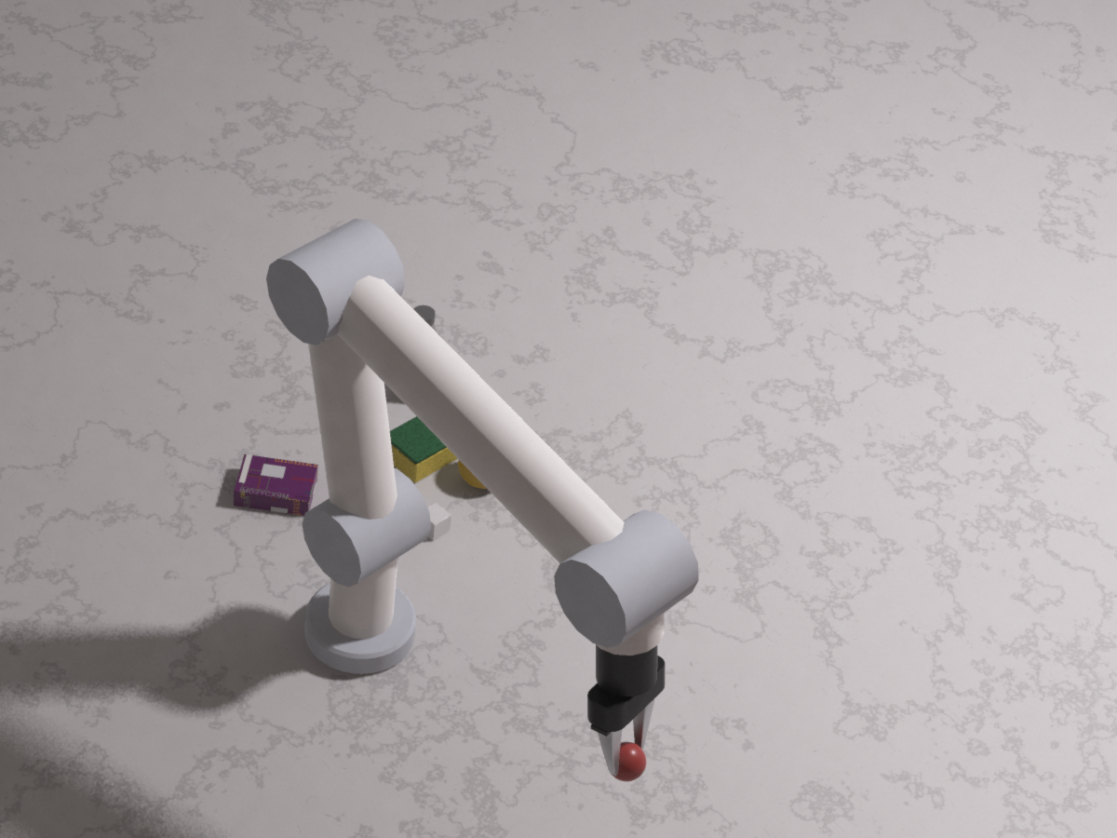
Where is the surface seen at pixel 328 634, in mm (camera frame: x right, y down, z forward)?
(-273, 255, 2785)

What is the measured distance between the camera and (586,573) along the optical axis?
2343mm

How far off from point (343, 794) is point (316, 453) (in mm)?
552

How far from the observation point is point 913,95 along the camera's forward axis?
3791mm

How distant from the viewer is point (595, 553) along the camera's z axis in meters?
2.351

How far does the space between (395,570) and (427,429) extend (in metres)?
0.349

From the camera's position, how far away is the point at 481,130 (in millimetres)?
3603

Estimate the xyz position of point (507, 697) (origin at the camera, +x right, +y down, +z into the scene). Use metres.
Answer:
(-0.060, 0.330, 2.788)

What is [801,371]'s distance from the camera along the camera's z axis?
3269 millimetres

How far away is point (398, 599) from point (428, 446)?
264 mm

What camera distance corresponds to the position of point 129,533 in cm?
291.8

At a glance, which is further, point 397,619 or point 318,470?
point 318,470

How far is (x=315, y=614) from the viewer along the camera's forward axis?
2806 millimetres

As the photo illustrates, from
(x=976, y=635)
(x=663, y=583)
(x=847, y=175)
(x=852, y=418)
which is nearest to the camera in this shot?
(x=663, y=583)

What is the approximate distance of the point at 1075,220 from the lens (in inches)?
141.37

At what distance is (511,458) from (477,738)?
1.550 feet

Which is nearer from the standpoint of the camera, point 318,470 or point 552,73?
point 318,470

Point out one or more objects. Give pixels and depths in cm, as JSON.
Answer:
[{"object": "block", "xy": [438, 521], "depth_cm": 294.6}]
